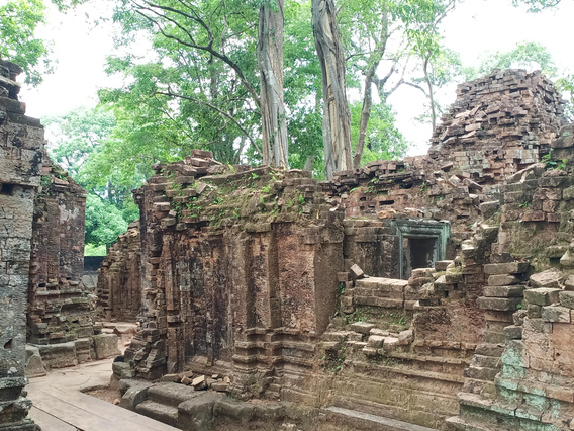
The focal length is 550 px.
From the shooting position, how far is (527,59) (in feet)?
104

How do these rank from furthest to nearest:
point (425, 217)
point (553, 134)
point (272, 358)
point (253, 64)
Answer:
point (253, 64)
point (553, 134)
point (425, 217)
point (272, 358)

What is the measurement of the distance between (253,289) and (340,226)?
70.5 inches

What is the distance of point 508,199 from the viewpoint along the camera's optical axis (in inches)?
263

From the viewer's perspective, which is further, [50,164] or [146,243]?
[50,164]

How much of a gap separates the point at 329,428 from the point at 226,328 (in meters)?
2.98

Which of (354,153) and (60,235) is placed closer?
(60,235)

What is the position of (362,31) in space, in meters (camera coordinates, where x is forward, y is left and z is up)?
(24.27, -3.29, 8.04)

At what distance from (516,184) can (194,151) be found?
720 cm

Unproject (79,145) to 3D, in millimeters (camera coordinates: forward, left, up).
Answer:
(37693, 14481, 4896)

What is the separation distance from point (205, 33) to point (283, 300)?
672 inches

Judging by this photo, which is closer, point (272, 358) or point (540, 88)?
point (272, 358)

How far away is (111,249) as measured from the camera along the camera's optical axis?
73.2 feet

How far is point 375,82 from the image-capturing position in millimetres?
25571

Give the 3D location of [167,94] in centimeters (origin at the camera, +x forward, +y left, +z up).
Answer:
(2172, 478, 482)

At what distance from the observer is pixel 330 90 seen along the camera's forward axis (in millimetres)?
17328

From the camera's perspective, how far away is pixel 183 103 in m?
23.6

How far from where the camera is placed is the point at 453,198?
11.4 metres

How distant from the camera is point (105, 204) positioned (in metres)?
34.2

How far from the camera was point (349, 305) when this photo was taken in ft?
28.0

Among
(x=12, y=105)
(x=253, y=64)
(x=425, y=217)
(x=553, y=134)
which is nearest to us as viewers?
(x=12, y=105)

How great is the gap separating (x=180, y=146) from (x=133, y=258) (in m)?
5.57

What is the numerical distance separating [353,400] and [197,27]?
1933 centimetres
